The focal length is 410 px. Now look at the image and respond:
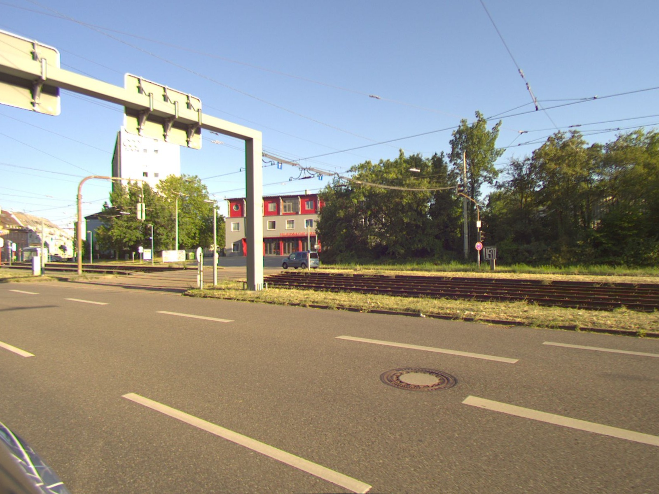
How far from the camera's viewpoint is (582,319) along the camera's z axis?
7975mm

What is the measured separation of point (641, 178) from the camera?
39071 mm

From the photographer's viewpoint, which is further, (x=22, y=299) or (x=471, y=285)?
(x=471, y=285)

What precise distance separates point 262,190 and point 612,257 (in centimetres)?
2830

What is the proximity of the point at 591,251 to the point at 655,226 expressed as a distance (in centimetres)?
521

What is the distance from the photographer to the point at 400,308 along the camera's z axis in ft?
34.2

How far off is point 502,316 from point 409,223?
35.4m

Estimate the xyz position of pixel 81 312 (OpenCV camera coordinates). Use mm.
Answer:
(-6192, 1593, 10592)

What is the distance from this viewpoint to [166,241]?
77113 millimetres

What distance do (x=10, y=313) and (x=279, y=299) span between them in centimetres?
681

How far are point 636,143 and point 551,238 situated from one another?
13.0m

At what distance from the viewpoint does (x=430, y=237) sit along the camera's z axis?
137 feet

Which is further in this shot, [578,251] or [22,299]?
[578,251]

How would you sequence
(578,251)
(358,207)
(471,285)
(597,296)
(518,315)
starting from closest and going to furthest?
(518,315)
(597,296)
(471,285)
(578,251)
(358,207)

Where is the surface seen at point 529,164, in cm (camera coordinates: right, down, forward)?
(1884, -753, 3793)

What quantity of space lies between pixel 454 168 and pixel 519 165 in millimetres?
7282

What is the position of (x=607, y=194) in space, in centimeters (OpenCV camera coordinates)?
(2893, -529, 4145)

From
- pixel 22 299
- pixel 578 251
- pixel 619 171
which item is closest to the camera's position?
pixel 22 299

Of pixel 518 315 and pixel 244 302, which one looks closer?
pixel 518 315

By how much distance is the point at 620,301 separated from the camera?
1109 centimetres

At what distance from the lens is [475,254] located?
40.7 m

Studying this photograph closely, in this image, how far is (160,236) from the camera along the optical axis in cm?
7894

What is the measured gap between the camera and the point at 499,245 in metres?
36.9
